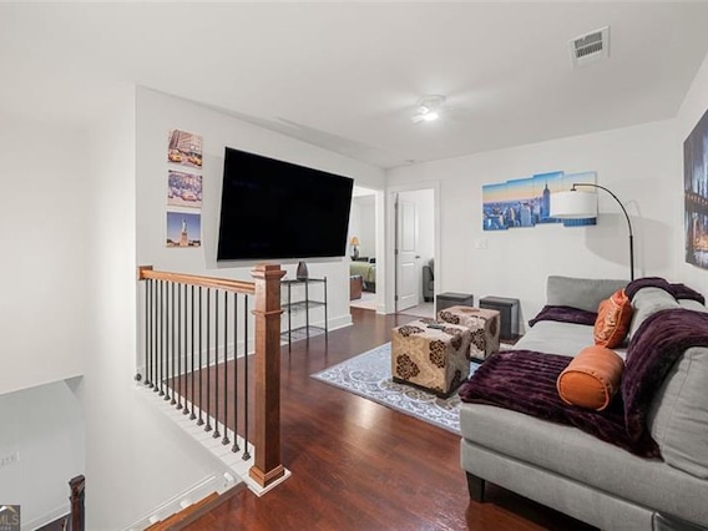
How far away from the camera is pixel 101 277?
3.54m

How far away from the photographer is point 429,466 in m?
1.94

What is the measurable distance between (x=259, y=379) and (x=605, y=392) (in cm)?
157

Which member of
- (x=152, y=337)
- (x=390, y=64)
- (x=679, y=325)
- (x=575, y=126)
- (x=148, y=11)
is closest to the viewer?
(x=679, y=325)

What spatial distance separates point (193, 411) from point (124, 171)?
215 cm

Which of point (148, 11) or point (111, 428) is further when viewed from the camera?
point (111, 428)

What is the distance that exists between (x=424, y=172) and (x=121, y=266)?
4186mm

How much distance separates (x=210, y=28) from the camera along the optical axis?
208cm

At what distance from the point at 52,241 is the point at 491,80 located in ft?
15.3

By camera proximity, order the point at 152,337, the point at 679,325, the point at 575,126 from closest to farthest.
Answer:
the point at 679,325 → the point at 152,337 → the point at 575,126

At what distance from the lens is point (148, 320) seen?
297 centimetres

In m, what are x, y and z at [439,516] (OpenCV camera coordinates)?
(0.38, 1.13, 1.60)

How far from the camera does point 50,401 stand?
15.5ft

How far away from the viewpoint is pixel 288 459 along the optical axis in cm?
201

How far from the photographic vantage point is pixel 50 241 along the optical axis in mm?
3759

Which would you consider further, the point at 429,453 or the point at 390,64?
the point at 390,64

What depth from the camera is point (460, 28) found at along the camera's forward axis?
2.13 metres

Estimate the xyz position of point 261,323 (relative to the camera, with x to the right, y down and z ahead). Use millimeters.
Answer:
(-497, 308, 1860)

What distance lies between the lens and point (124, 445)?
3.13 meters

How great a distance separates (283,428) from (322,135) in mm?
3099

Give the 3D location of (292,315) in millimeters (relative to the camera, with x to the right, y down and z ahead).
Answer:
(-794, 642, 4470)

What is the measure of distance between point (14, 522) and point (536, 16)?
3695mm

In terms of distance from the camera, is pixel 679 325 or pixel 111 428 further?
pixel 111 428
